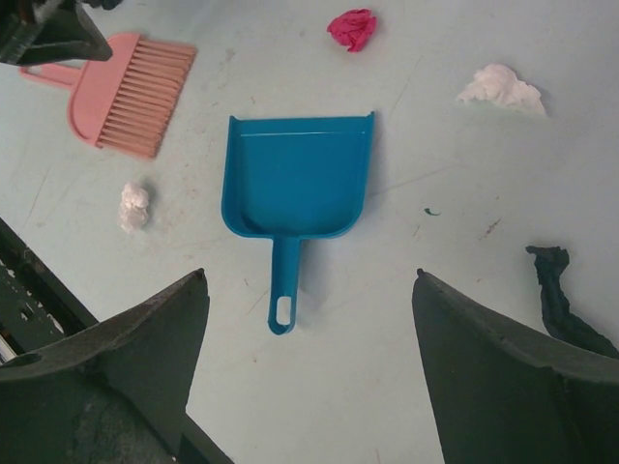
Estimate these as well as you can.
(1) Of the spot at x=54, y=362 and the spot at x=112, y=151, which sits deeper in the scene?
Solution: Between the spot at x=54, y=362 and the spot at x=112, y=151, the more distant from the lens is the spot at x=112, y=151.
(2) Estimate the distance that separates the spot at x=185, y=227 and the spot at x=436, y=206. No need to be exact.
Solution: Going straight from the spot at x=185, y=227 to the spot at x=436, y=206 covers 0.22 m.
(3) Can you tell how far the spot at x=185, y=227 is from the camera? No need to be exact.
Solution: The distance from the camera to the spot at x=185, y=227 is 0.37 m.
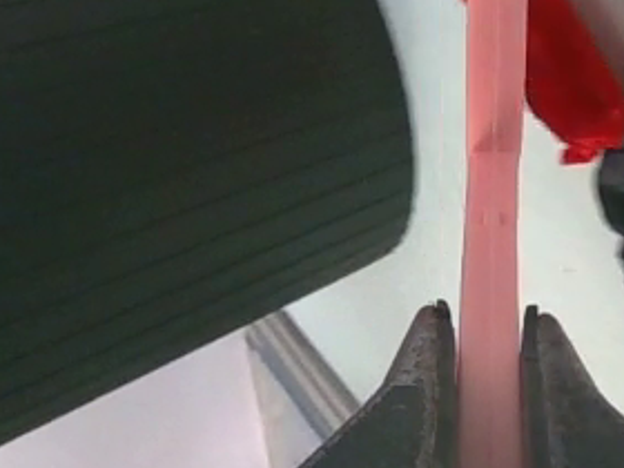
(4) Estimate the distance that separates the spot at x=43, y=223 and the spot at x=3, y=362. No need to be exact.
Solution: Going straight from the spot at x=43, y=223 to the spot at x=3, y=362 covers 0.05 m.
(5) Can you tell how far the spot at x=268, y=166 is from the camera? No need to be exact.
Solution: The distance from the camera to the spot at x=268, y=166 is 0.36 m.
